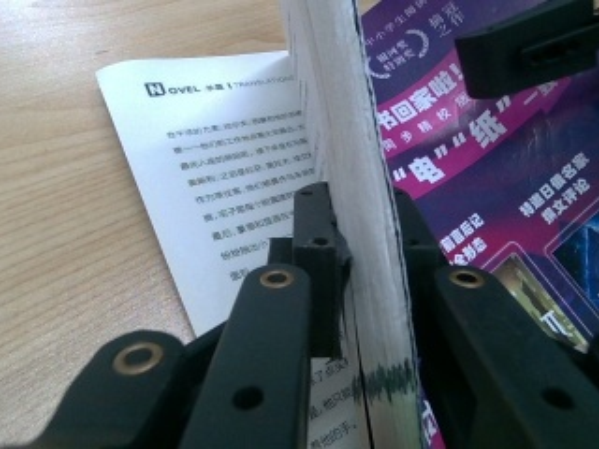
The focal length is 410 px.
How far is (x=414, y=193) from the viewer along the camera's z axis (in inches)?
5.90

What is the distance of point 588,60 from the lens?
0.112 m

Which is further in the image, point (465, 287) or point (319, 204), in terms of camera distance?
point (319, 204)

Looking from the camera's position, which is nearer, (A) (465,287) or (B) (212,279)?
(A) (465,287)

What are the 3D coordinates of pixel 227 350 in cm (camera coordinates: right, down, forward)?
(-1.0, 1.8, 5.8)

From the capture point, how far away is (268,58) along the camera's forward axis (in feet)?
0.578

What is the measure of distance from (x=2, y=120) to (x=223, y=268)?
88 millimetres

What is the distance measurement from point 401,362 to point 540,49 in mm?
99

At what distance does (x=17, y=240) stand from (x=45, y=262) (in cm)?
1.1

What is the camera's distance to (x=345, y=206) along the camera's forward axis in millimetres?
88

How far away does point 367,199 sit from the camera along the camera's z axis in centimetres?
7.8

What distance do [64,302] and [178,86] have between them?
8.9 centimetres

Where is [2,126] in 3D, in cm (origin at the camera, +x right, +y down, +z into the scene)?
(-9.5, -3.2, 13.4)

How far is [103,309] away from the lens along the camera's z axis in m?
0.109

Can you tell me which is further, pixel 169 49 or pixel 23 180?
pixel 169 49

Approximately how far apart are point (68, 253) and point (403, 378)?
95 mm

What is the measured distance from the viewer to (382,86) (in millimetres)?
164

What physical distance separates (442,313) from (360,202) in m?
0.026

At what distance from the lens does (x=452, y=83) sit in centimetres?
15.5

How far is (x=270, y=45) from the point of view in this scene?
18.1cm

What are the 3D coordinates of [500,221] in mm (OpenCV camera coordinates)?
(72, -1, 142)

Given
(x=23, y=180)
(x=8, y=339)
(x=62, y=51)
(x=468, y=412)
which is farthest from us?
(x=62, y=51)

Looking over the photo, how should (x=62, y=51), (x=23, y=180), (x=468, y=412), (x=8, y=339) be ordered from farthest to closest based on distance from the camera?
1. (x=62, y=51)
2. (x=23, y=180)
3. (x=8, y=339)
4. (x=468, y=412)
